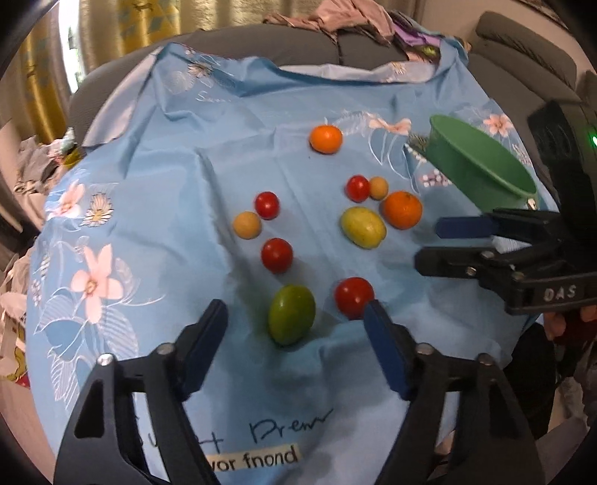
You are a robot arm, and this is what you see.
closer to viewer the green fruit located at [291, 319] vs the orange located at [401, 209]: The green fruit.
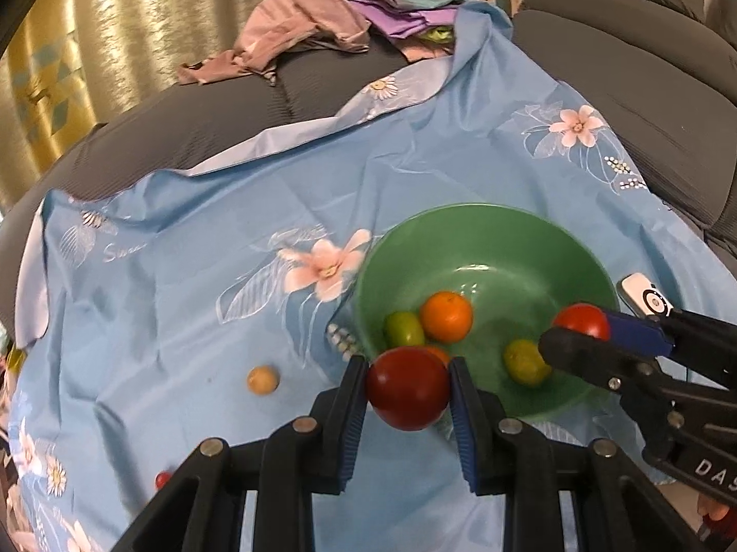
closer to viewer the green bowl vs the red tomato located at [406, 383]: The red tomato.
